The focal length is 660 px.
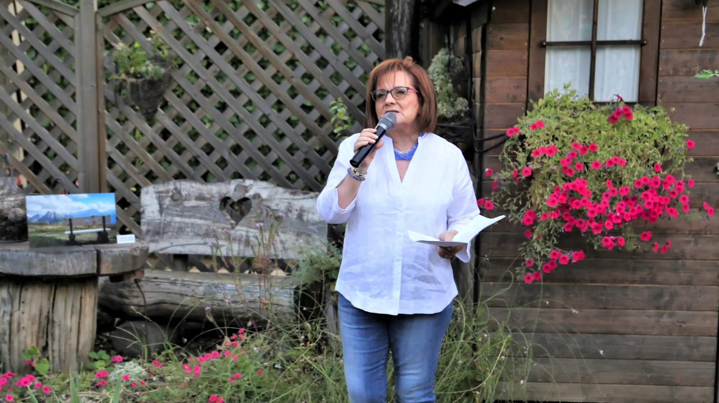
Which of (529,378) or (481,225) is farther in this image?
(529,378)

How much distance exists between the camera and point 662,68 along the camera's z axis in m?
2.67

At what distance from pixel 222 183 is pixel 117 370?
4.02 feet

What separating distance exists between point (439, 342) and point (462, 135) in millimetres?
1119

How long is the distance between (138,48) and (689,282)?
326 centimetres

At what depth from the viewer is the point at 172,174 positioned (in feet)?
13.6

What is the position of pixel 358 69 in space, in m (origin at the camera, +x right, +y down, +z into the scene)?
(-0.01, -0.79, 3.96)

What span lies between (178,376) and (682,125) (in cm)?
237

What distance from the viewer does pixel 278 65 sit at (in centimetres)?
398

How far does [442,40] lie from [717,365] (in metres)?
2.06

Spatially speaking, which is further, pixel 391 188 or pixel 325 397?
pixel 325 397

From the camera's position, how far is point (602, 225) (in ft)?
8.29

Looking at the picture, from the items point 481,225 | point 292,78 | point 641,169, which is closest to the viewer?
point 481,225

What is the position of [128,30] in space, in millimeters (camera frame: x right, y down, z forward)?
(-1409, -1043, 4020)

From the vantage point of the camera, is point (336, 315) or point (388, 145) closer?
point (388, 145)

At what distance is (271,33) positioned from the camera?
13.0ft

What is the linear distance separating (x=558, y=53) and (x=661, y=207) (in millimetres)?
740

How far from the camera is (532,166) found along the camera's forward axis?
2.54 metres

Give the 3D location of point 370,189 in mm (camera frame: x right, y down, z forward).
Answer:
(33, -37, 1971)

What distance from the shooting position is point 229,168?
4.09 m

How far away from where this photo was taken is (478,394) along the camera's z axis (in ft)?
8.43

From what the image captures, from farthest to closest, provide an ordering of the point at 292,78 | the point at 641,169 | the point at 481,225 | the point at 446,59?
the point at 292,78 > the point at 446,59 > the point at 641,169 > the point at 481,225

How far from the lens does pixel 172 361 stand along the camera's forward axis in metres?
3.21
